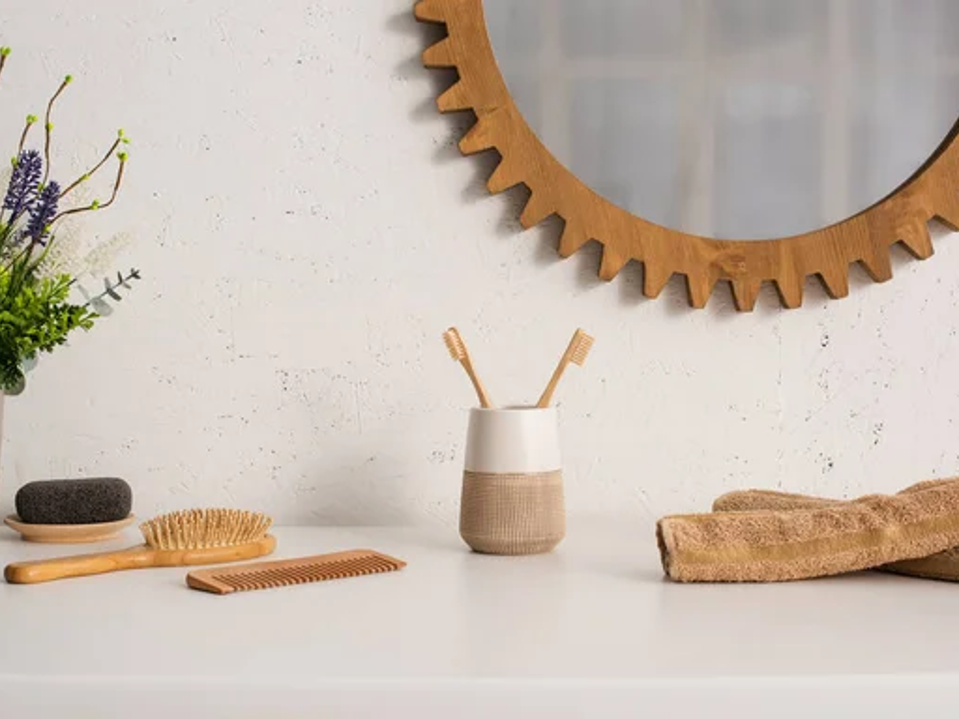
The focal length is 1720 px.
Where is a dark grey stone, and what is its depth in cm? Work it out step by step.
Pixel: (73, 502)
Edge pixels: (15, 504), (130, 498)
Apparent size = √((130 - 15)² + (504 - 498)²) = 115 px
Real size ≈ 9.3 cm
Depth = focal length · real size / apparent size = 1720 · 9.3 / 115 = 139.1 cm
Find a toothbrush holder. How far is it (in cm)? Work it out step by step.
Pixel: (514, 482)
Edge pixels: (512, 555), (514, 407)
Apparent size = √((514 - 512)² + (555 - 407)²) = 148 px
Real size ≈ 11.7 cm
Depth = focal length · real size / apparent size = 1720 · 11.7 / 148 = 136.0 cm
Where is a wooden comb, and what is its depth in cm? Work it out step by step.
Pixel: (293, 572)
Edge pixels: (188, 583), (403, 562)
Apparent size = √((403 - 188)² + (583 - 562)²) = 216 px
Real size ≈ 15.9 cm
Depth = focal length · real size / apparent size = 1720 · 15.9 / 216 = 126.6 cm
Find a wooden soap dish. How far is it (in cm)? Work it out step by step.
Pixel: (68, 530)
Edge pixels: (8, 527), (133, 519)
Apparent size = √((133 - 8)² + (527 - 519)²) = 125 px
Real size ≈ 10.2 cm
Depth = focal length · real size / apparent size = 1720 · 10.2 / 125 = 140.4 cm
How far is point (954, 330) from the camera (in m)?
1.605
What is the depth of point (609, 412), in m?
1.572
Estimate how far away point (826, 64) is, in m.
1.560
